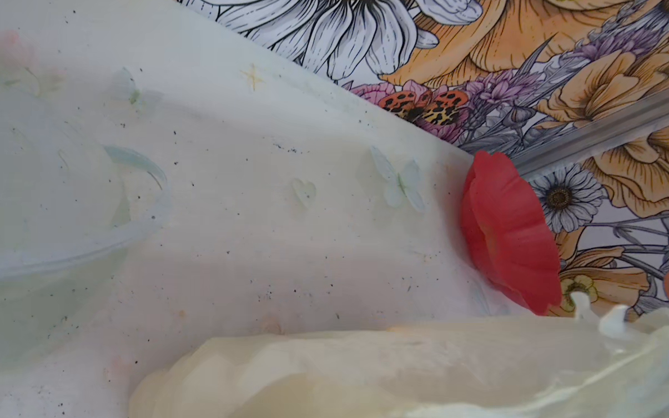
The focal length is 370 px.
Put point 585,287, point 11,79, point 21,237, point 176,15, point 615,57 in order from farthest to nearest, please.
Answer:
point 585,287, point 615,57, point 176,15, point 11,79, point 21,237

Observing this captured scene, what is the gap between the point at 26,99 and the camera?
0.822 ft

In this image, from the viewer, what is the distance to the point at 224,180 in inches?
13.90

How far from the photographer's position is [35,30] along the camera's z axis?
0.898ft

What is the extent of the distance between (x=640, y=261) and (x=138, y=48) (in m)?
0.797

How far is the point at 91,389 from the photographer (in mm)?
215

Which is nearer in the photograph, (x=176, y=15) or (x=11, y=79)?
(x=11, y=79)

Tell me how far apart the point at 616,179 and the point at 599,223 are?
74mm

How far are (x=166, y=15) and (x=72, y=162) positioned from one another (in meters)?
0.192

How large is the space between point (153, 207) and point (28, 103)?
0.116m

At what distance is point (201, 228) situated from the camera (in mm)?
317

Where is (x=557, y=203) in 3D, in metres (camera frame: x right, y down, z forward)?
(0.407, -0.004, 0.816)

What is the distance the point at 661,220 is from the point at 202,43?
2.422 feet

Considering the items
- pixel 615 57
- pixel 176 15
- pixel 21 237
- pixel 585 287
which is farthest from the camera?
pixel 585 287

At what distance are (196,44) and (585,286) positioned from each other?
0.745m

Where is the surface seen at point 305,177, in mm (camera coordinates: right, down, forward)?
(-38, -33, 434)

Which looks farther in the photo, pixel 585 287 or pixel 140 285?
pixel 585 287

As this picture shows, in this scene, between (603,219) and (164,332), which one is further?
(603,219)

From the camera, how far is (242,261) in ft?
1.103

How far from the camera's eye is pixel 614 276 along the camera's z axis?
0.732 m

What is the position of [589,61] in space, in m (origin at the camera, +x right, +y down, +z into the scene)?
(0.340, -0.185, 0.622)

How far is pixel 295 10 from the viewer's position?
0.442 metres

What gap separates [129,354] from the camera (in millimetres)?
239
